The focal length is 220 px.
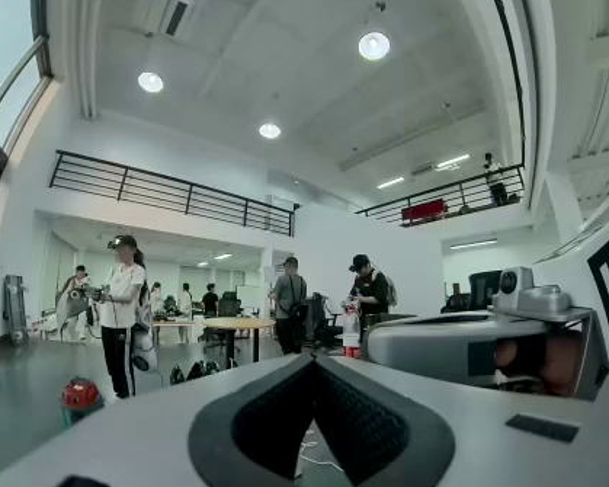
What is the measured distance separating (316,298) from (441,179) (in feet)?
22.571

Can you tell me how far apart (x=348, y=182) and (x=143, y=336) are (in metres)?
7.718

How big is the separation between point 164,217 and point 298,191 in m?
4.394

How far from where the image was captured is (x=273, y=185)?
6.839 m

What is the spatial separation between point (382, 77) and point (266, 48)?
2600 mm

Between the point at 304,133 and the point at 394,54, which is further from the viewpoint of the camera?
the point at 304,133

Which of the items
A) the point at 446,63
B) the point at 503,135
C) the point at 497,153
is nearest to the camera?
the point at 446,63

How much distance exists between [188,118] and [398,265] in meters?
6.072

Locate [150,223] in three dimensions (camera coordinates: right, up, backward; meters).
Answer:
(-3.305, 0.447, -4.165)

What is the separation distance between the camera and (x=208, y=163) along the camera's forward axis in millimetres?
5427

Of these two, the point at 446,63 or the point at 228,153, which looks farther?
the point at 228,153

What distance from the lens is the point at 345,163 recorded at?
7154mm

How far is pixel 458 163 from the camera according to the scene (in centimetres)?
645.6

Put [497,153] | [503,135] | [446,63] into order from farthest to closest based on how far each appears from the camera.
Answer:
[497,153]
[503,135]
[446,63]

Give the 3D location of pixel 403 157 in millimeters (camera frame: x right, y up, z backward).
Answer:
(3258, 2863, -6625)

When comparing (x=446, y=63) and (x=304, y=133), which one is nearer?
(x=446, y=63)

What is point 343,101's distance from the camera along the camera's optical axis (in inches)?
189.79

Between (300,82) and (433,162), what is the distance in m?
5.163

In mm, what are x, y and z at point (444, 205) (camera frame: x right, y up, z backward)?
(3336, 922, -4679)

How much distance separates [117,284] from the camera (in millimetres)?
1564

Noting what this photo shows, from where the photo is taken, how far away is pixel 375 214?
6.690 m

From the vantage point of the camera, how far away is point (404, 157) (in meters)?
6.622

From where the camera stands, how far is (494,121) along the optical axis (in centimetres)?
453.6
